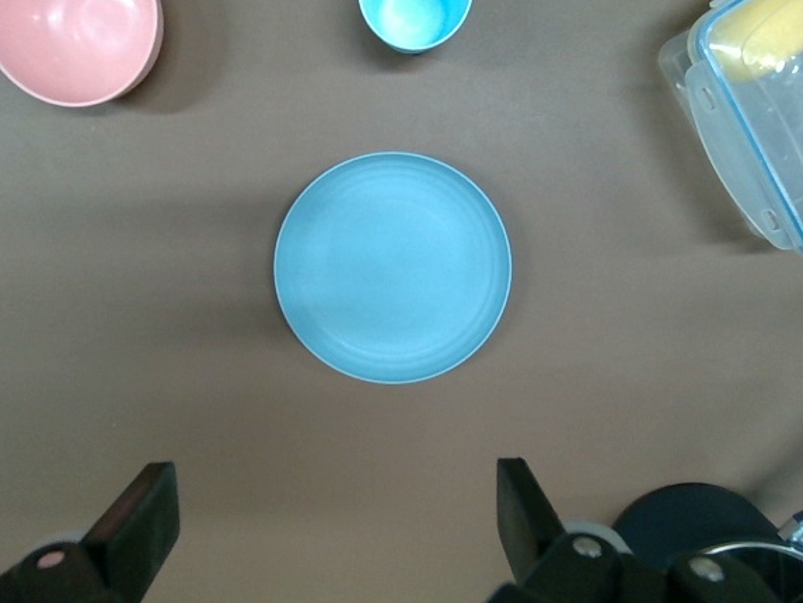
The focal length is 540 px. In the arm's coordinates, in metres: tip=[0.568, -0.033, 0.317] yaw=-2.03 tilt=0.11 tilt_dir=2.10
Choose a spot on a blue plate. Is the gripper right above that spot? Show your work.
Blue plate: at (393, 267)
Spot straight below the gripper: (380, 262)
Error right in the picture ≈ 0.011 m
Error up in the picture ≈ -0.005 m
Picture right, in the arm's axes = (cos(yaw), sin(yaw)) = (cos(-2.03), sin(-2.03)) = (-0.443, -0.896)
Picture up, in the arm's axes = (-sin(yaw), cos(yaw)) = (0.896, -0.443)
Move = error right · picture right + error up · picture up = 0.011 · (-0.443, -0.896) + (-0.005) · (0.896, -0.443) = (-0.009, -0.008) m
New position = tip + move = (0.568, -0.033) + (-0.009, -0.008) = (0.559, -0.041) m
Distance to move = √((-0.009)² + (-0.008)²) = 0.012 m
Lined up (within 0.02 m)? 0.012 < 0.02, so yes
